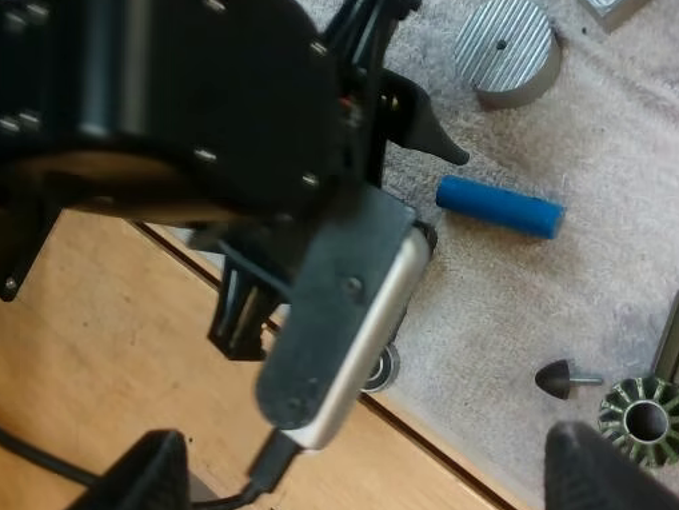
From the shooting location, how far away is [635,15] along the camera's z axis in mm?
417

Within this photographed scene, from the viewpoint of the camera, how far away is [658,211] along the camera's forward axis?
1.323 feet

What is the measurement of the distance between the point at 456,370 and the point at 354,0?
0.696 ft

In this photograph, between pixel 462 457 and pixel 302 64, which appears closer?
pixel 302 64

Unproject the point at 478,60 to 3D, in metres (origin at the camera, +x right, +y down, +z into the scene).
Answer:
(0.071, -0.100, 0.420)

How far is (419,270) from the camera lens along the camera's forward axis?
10.33 inches

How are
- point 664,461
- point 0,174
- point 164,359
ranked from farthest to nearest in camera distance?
point 164,359 → point 664,461 → point 0,174

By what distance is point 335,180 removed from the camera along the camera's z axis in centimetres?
25.6

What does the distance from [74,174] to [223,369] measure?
0.295 meters

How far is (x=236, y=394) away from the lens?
1.618ft

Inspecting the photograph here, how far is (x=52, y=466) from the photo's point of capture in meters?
0.547

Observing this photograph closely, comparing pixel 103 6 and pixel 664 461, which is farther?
pixel 664 461

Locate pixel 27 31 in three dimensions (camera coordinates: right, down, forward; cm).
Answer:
(-7.7, -5.5, 20.1)

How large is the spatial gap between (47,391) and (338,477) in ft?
0.733

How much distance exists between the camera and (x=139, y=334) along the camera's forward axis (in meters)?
0.528

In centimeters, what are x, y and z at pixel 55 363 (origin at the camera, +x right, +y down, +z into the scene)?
(-19.4, 7.4, 55.6)

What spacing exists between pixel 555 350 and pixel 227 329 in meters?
0.178

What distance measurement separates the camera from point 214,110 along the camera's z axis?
0.201 metres

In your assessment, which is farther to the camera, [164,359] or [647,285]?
[164,359]

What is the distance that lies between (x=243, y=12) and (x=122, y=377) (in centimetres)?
37.5

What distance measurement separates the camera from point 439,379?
0.441m

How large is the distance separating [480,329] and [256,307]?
0.152 m

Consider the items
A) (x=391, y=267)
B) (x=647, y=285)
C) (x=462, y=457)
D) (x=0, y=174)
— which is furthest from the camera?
(x=462, y=457)
